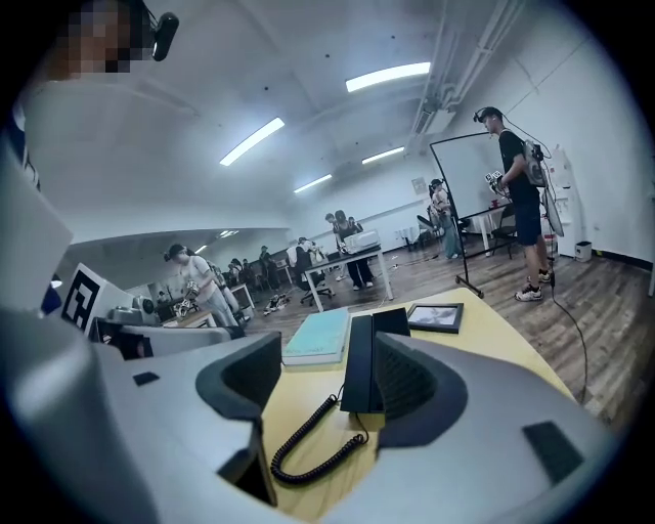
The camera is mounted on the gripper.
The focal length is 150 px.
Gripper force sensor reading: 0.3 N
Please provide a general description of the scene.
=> The photo shows a large indoor room with white walls, ceiling lights and a wood-patterned floor, where several people are standing or working, some wearing head-mounted equipment. In the foreground, a gripper is positioned over a yellow tabletop that holds a book, a dark telephone with a coiled cord and a framed picture.
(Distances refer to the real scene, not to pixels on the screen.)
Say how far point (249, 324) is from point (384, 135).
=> About 5.76 m.
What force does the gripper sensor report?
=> The gripper sensor reports a force of 0.3 N.
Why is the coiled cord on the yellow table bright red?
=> The coiled cord on the table is not red; it is black.
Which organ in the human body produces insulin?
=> The pancreas
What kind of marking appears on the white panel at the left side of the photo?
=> The panel bears a black and white square pattern resembling a fiducial marker.
